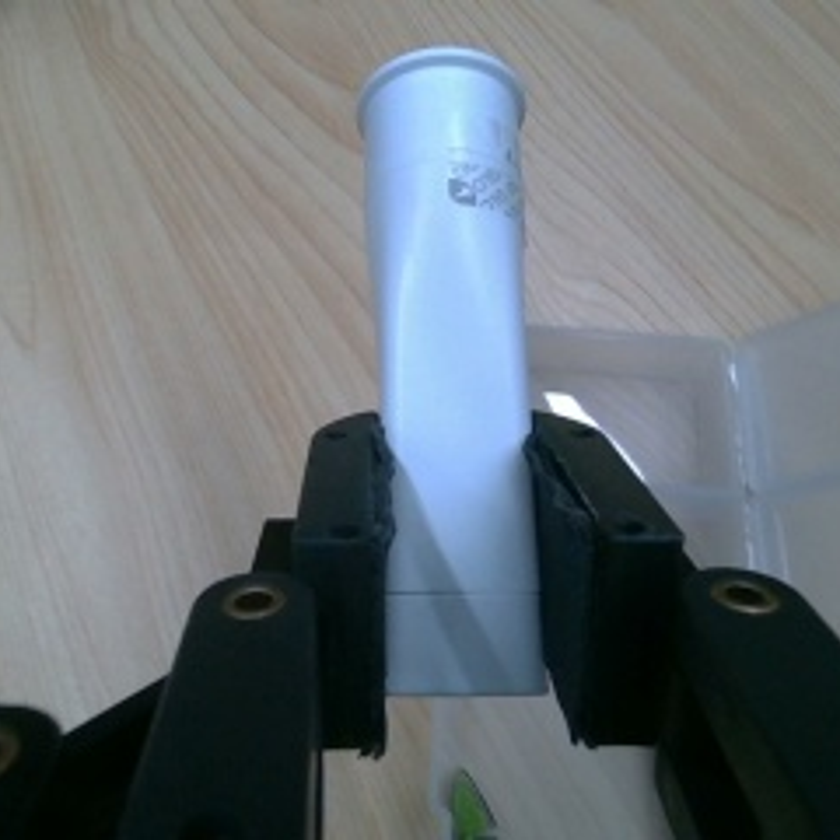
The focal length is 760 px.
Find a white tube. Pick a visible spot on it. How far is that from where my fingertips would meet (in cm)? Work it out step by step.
Where the fingertips would meet: pixel (447, 464), depth ≈ 11.2 cm
White tube: pixel (442, 96), depth ≈ 8.9 cm
Ahead = object depth - fingertip depth = 8.9 - 11.2 = -2.3 cm
Right of the fingertips ≈ -0.2 cm
Down from the fingertips ≈ -4.4 cm
Total distance = sqrt(ahead^2 + right^2 + down^2) = sqrt((-2.3)^2 + (-0.2)^2 + (-4.4)^2) = 5.0 cm
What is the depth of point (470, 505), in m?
0.08
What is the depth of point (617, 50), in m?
0.27
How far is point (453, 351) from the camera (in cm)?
8.3
